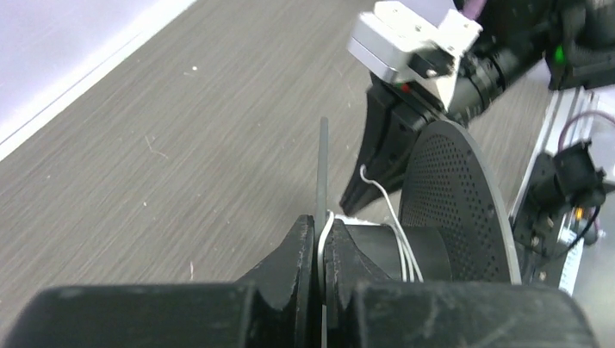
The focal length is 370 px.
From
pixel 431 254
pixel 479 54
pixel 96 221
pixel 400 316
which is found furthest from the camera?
pixel 96 221

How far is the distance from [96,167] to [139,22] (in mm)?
294

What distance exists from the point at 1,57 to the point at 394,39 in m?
0.57

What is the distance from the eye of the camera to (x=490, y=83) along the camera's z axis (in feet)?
0.90

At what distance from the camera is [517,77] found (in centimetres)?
28.3

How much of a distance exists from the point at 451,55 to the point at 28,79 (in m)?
0.62

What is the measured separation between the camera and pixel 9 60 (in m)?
0.54

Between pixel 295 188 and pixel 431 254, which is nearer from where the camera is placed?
pixel 431 254

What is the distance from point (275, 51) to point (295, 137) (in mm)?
193

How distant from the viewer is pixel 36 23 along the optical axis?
1.768ft

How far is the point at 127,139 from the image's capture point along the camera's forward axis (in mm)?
596

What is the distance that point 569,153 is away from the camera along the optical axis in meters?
0.52

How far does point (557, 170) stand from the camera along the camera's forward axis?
1.757 ft

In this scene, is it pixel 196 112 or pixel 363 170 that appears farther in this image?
pixel 196 112

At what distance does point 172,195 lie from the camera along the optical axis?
0.56 metres

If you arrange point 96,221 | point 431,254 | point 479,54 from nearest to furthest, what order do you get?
point 431,254
point 479,54
point 96,221

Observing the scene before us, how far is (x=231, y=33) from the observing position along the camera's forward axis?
71.8 centimetres

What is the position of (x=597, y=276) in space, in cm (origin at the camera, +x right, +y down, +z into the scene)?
(46.9, 16.7, 57.4)

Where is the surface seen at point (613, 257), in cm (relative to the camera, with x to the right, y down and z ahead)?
(51.2, 13.9, 59.2)

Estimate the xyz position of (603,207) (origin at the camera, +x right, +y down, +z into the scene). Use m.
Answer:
(0.527, 0.059, 0.633)

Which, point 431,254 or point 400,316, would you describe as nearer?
point 400,316

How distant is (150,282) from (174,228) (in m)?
0.08

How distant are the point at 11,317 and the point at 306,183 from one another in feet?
1.37
